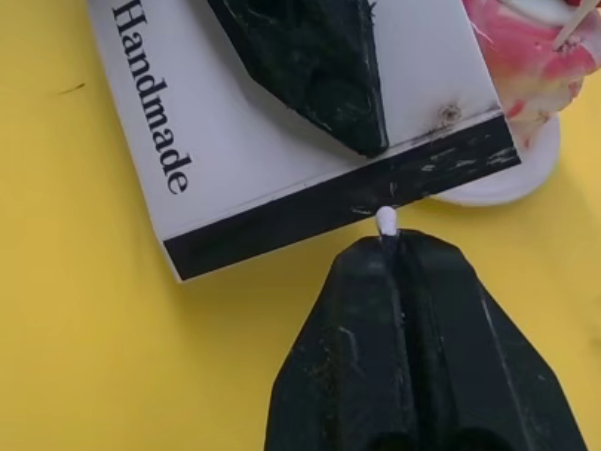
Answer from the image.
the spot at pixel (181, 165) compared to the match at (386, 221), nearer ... The match at (386, 221).
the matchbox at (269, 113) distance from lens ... 13.4 cm.
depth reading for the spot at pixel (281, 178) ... 13.5 cm.
